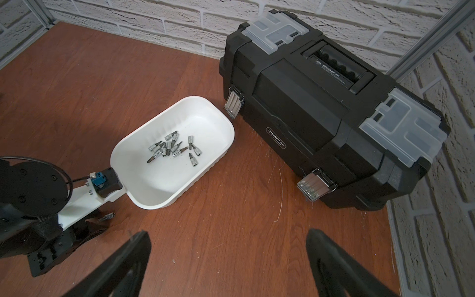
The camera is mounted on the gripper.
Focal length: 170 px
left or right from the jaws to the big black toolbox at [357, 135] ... Right
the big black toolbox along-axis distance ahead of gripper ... 0.168 m
